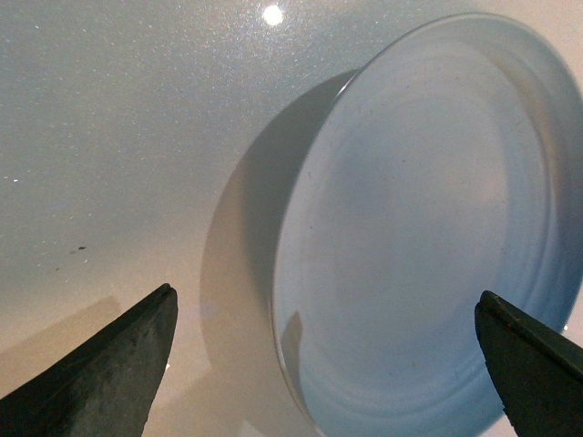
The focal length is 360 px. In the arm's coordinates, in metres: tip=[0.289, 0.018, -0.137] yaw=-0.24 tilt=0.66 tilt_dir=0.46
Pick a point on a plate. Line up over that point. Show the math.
Plate: at (438, 193)
Going straight down, the gripper lands at: (249, 264)
Offset right in the image ≈ 0.094 m
Offset up in the image ≈ 0.028 m
Image right, in the arm's axes = (cos(yaw), sin(yaw)) = (cos(-0.24), sin(-0.24)) = (0.971, -0.238)
Image up, in the arm's axes = (-sin(yaw), cos(yaw)) = (0.238, 0.971)
Move = offset right × image right + offset up × image up = 0.094 × (0.971, -0.238) + 0.028 × (0.238, 0.971) = (0.098, 0.005) m
New position = tip + move = (0.289, 0.018) + (0.098, 0.005) = (0.387, 0.023) m
Distance to move = √(0.098² + 0.005²) = 0.098 m
Lined up before moving (within 0.02 m)? 0.098 ≥ 0.02, so no
